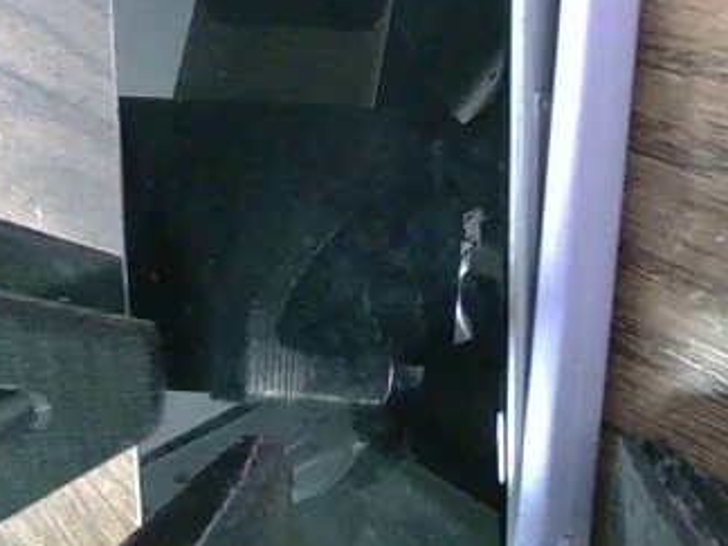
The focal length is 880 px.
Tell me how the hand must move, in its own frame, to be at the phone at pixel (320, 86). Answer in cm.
left by 1.6cm / up by 3.6cm / forward by 3.0cm

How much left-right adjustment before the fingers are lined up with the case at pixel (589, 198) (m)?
right by 0.014m

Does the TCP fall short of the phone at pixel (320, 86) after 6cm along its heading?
no

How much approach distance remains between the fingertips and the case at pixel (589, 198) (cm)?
0.9cm

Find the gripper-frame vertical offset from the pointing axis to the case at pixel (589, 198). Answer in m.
up by 0.031m

